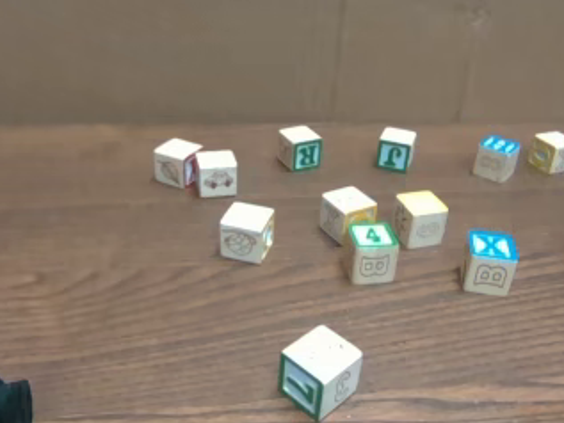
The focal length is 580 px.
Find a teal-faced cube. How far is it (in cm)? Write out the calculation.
Location: (321, 359)
Opposite edges: (294, 400), (346, 339)
Span in the image = sqrt((346 - 294)^2 + (400 - 339)^2) = 80 px
Real span ≈ 4.1 cm
Distance from the camera = focal length * real span / span in the image = 580 * 4.1 / 80 = 29.7 cm
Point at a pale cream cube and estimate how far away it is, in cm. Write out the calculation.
Location: (249, 219)
Opposite edges: (245, 259), (249, 204)
Span in the image = sqrt((249 - 245)^2 + (259 - 204)^2) = 55 px
Real span ≈ 3.9 cm
Distance from the camera = focal length * real span / span in the image = 580 * 3.9 / 55 = 41.1 cm
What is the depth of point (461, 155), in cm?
58.1
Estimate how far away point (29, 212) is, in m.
0.445
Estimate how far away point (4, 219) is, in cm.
43.6
